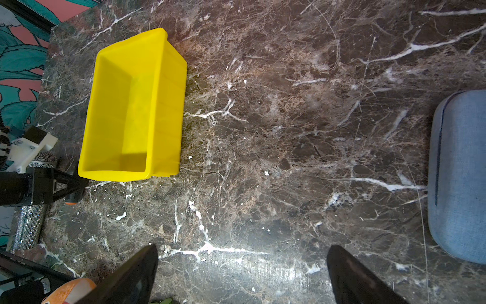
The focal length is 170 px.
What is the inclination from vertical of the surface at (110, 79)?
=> 7°
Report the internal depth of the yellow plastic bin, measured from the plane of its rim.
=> 6.8 centimeters
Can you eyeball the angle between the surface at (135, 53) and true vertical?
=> 12°
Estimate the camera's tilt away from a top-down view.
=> 22°
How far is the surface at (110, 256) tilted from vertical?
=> 90°
